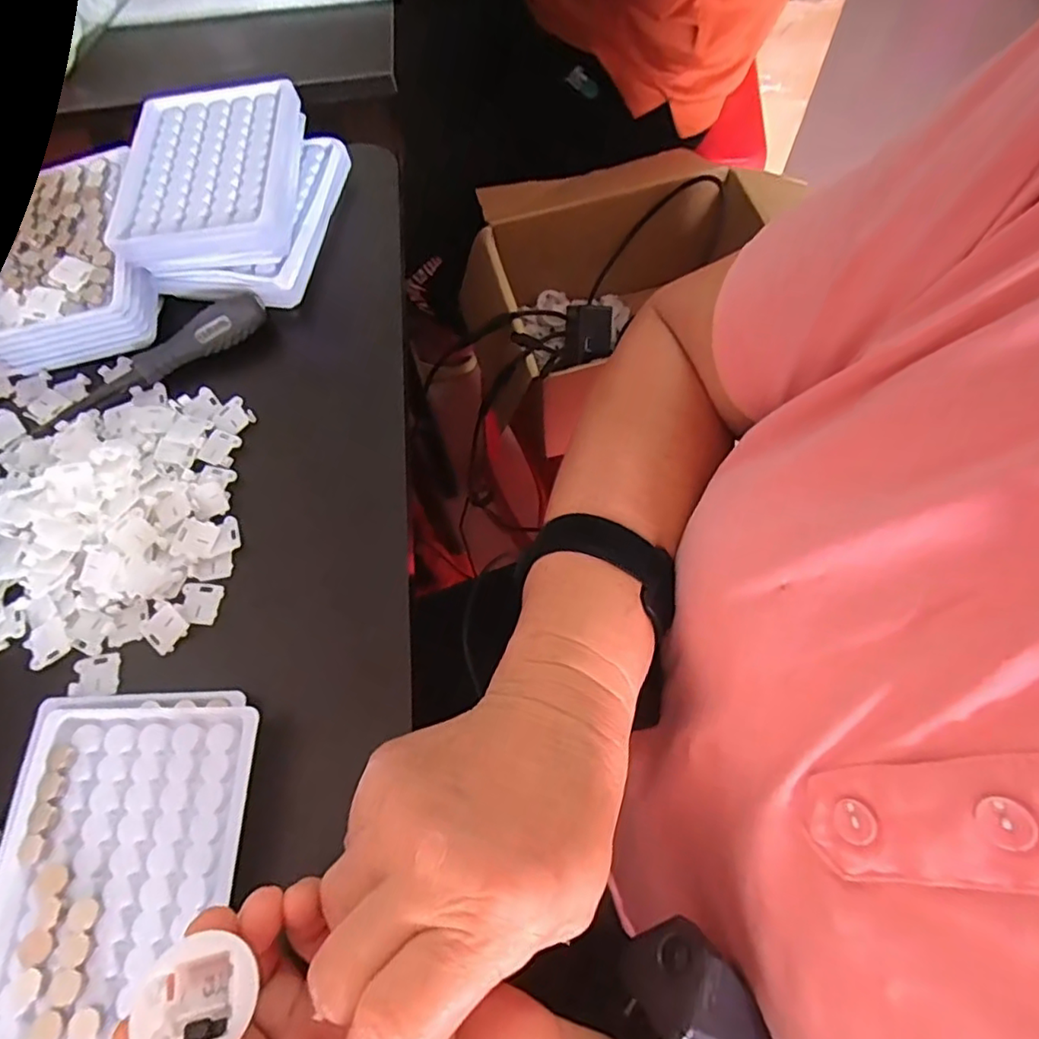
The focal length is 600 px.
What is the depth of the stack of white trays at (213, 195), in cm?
38.3
